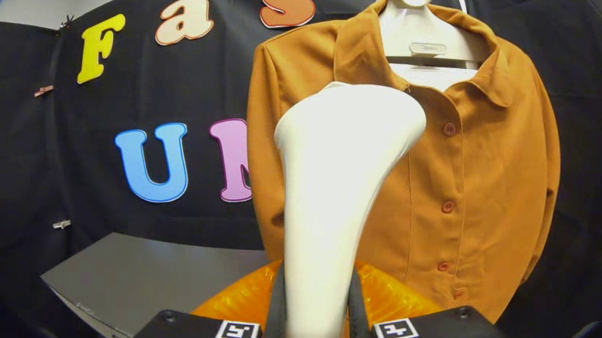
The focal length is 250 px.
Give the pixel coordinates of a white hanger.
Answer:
[416, 32]

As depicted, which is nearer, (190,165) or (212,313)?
(212,313)

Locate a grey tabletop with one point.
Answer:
(143, 277)

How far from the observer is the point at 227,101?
0.799 m

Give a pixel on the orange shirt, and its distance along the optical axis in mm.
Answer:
(474, 174), 252 mm

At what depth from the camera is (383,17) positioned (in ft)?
0.824

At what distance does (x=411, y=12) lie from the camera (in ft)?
0.786

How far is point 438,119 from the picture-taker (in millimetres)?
243

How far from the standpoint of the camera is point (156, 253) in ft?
1.521

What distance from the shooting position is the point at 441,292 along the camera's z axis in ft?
0.886

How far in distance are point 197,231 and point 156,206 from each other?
8.01 inches

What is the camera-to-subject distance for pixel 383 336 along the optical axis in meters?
0.061

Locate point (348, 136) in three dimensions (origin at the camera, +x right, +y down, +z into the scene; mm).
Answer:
(22, -18, 118)

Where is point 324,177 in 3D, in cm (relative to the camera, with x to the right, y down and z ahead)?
(1.1, 0.5, 11.6)

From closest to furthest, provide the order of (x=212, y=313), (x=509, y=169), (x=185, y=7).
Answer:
(x=212, y=313) < (x=509, y=169) < (x=185, y=7)

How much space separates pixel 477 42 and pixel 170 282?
2.135 feet

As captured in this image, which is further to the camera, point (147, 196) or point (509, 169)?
point (147, 196)

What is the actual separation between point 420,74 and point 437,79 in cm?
2.1

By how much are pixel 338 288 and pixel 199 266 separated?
1.355 ft

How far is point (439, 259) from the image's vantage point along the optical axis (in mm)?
270

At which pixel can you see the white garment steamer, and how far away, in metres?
(332, 189), 0.115 metres
